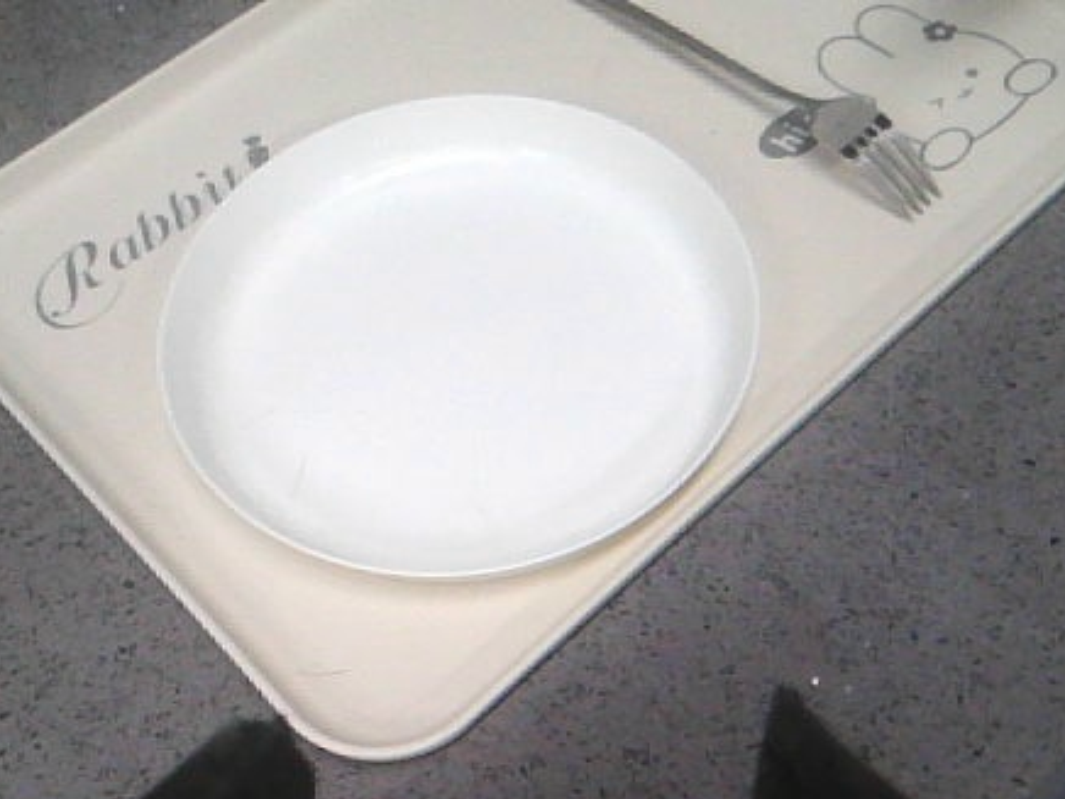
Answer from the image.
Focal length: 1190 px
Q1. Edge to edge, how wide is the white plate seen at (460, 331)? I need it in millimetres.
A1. 183mm

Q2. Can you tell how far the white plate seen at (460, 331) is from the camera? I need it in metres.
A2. 0.385m

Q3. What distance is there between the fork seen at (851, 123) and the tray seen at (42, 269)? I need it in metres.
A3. 0.281m

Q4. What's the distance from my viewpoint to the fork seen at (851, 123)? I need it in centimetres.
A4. 41.3cm

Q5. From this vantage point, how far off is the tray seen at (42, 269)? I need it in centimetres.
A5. 41.2cm

